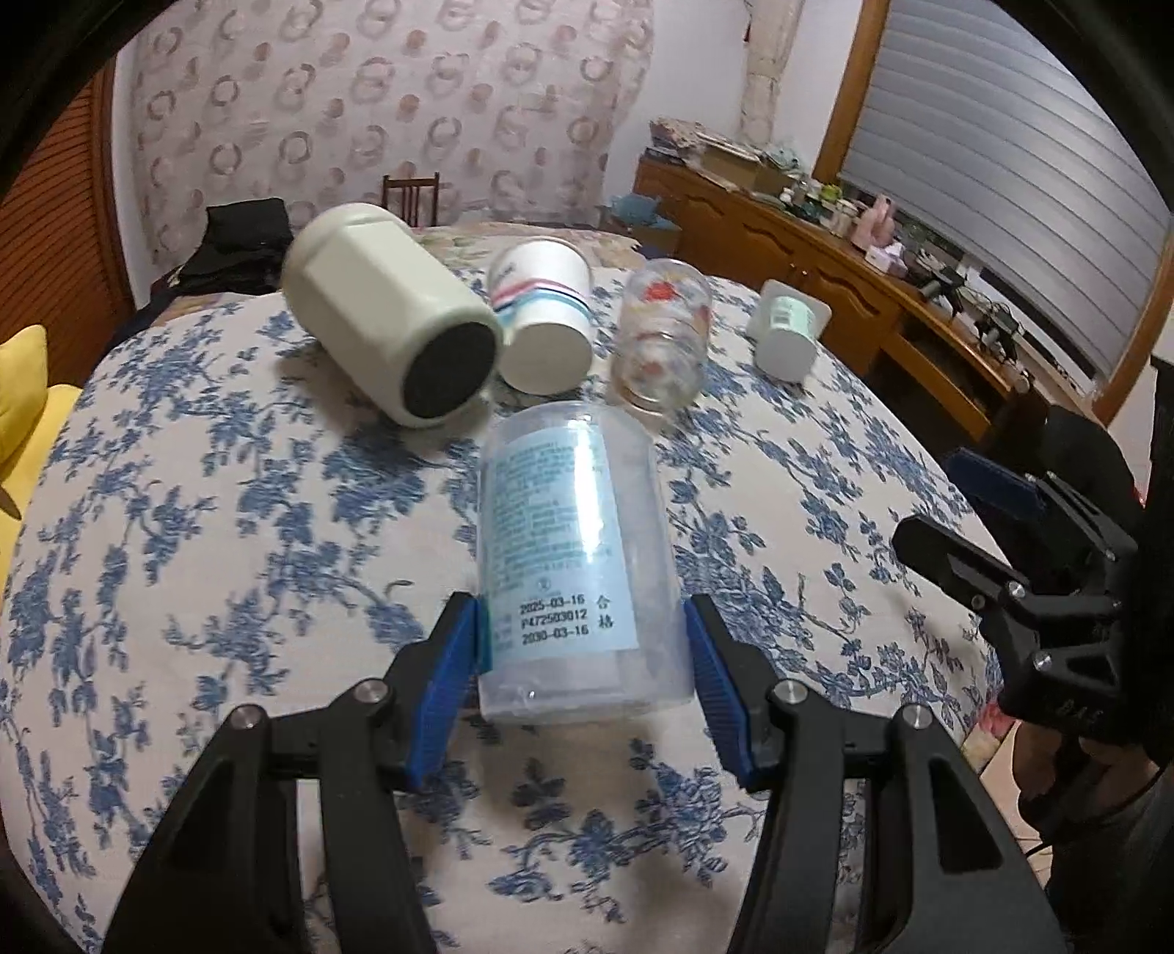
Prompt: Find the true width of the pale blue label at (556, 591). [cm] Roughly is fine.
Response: 3

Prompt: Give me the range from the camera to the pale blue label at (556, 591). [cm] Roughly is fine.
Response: 9

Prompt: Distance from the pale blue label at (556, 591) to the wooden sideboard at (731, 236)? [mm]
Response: 1783

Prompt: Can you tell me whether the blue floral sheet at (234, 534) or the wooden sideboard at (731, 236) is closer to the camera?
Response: blue floral sheet

